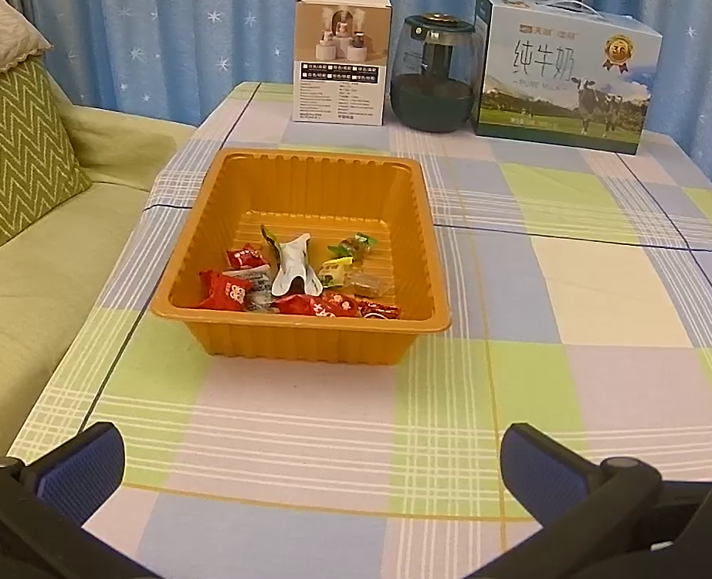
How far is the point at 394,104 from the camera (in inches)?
32.22

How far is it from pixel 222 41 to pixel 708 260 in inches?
41.35

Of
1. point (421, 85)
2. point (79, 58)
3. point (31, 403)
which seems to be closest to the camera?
point (421, 85)

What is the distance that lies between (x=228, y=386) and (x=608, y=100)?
0.695 meters

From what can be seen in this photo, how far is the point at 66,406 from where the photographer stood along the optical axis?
15.24 inches

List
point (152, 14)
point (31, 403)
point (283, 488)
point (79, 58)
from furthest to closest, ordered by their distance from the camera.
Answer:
point (79, 58)
point (152, 14)
point (31, 403)
point (283, 488)

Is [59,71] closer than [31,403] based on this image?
No

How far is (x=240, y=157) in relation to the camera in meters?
0.582

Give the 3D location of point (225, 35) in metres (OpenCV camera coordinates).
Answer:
(-0.279, -0.560, 1.157)

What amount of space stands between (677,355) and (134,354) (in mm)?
482

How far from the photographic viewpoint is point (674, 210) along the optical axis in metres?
0.695

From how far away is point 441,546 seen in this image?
0.332 meters

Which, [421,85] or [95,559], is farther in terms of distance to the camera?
[421,85]

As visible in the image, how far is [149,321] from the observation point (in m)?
0.467

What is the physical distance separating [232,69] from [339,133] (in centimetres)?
55.9

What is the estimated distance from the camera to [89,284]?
1012mm

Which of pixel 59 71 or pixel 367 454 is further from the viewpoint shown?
pixel 59 71

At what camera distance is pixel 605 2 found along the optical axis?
90.6cm

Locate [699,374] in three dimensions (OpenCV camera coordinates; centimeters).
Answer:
(31.7, 7.7, 45.8)

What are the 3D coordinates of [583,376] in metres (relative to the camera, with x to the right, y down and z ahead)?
(0.191, 0.072, 0.453)

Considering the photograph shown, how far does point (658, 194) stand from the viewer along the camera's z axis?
72.7 cm

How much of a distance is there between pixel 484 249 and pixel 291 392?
0.896 feet

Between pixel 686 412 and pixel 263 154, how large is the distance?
1.571 ft
